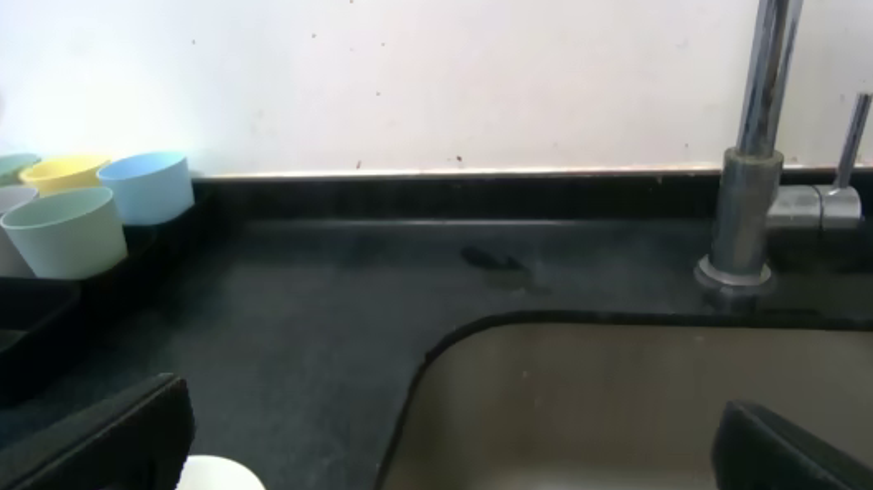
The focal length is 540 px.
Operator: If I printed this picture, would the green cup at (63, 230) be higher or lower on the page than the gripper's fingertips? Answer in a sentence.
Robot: The green cup at (63, 230) is higher in the picture.
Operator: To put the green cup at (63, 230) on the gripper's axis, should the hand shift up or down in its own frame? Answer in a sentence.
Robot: In the tool frame, the vertical direction toward the green cup at (63, 230) is down.
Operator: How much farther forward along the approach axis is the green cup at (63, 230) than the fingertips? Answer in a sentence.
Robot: Projected onto the approach axis, the distance from the fingertips to the green cup at (63, 230) comes to 26.9 cm.
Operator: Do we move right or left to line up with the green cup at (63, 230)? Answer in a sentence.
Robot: With respect to the fingers, the green cup at (63, 230) is located on the left.
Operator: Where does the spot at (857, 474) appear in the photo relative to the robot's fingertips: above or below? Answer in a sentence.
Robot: In the photo, the spot at (857, 474) is below the robot's fingertips.
